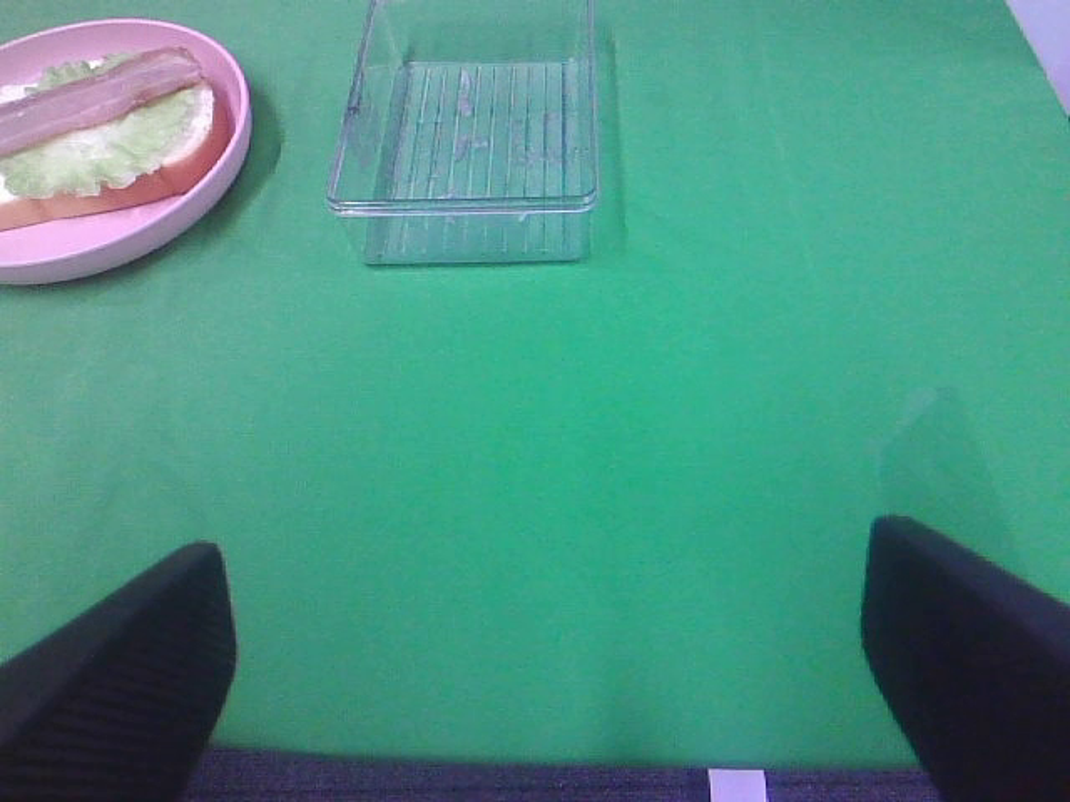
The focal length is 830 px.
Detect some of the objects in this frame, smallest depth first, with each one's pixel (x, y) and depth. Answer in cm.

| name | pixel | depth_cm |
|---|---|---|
| pink plate | [54, 251] | 44.7 |
| sandwich | [122, 131] | 46.4 |
| clear plastic container | [468, 132] | 49.2 |

